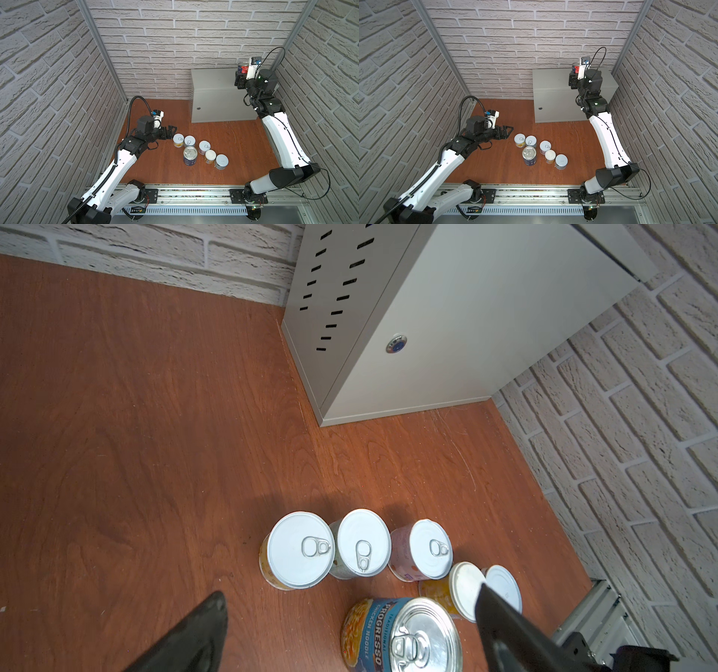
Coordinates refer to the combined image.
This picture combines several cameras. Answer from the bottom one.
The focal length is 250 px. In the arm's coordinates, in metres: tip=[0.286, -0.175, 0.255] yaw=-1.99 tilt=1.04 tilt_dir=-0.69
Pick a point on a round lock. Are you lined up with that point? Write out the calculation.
Round lock: pixel (397, 341)
Spot straight below the gripper: (260, 611)
Offset right in the picture ≈ 0.090 m
Offset up in the picture ≈ 0.259 m
Picture right, in the arm's axes = (cos(yaw), sin(yaw)) = (cos(-1.99), sin(-1.99)) = (-0.407, -0.913)
Picture up, in the arm's axes = (-sin(yaw), cos(yaw)) = (0.913, -0.407)
Move = offset right × picture right + offset up × picture up = 0.090 × (-0.407, -0.913) + 0.259 × (0.913, -0.407) = (0.200, -0.188) m
Goal = tip + move = (0.286, -0.175) + (0.200, -0.188) = (0.486, -0.363) m
Length of the move = √(0.200² + (-0.188)²) = 0.274 m
Lined up (within 0.02 m)? 0.274 ≥ 0.02, so no
